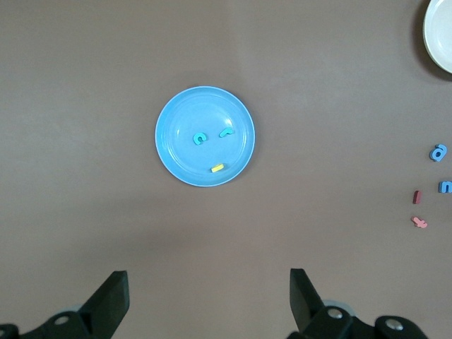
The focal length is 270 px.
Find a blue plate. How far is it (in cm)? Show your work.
Position in the image: (176, 141)
Opposite edges: (155, 136), (255, 136)
Apparent size = 255 - 155 = 100 px
True size ≈ 19.9 cm
Distance = focal length · true size / apparent size = 270 · 19.9 / 100 = 53.7 cm
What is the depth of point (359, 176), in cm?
57.7
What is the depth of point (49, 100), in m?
0.553
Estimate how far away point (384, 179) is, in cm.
57.8
